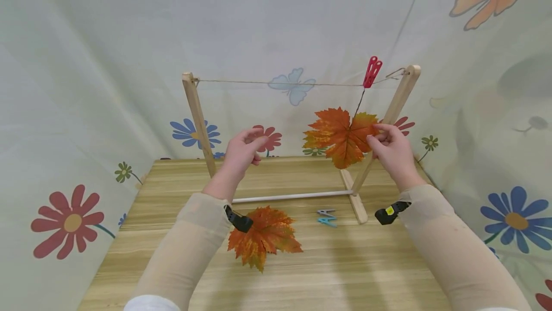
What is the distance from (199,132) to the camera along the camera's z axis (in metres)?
0.416

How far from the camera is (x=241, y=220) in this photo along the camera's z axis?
390 millimetres

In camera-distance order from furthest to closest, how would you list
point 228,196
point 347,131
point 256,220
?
point 256,220 → point 347,131 → point 228,196

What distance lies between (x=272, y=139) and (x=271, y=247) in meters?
0.378

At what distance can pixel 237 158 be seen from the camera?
1.318ft

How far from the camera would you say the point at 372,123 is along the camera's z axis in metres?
0.447

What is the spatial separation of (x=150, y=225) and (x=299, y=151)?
21.70 inches

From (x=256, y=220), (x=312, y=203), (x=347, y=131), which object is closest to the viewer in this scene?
(x=347, y=131)

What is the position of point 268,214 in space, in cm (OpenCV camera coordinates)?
(-3.7, 18.9, 62.9)

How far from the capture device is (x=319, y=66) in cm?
52.7

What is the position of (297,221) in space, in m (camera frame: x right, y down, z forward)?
(0.050, 0.212, 0.630)

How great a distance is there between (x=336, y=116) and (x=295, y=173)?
36.3cm

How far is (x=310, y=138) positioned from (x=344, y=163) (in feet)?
0.370

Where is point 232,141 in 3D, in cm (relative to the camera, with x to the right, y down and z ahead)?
(-9.9, -3.4, 43.2)

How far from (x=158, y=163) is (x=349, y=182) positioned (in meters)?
0.710

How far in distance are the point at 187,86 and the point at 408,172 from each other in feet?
1.376

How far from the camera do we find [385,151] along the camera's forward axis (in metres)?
0.405

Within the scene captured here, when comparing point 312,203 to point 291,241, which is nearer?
point 291,241

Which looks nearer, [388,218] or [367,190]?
[388,218]

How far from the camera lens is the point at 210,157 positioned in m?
0.479

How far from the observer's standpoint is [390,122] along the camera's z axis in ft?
1.447

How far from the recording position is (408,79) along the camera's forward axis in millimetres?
374

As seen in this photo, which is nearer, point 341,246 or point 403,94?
point 403,94
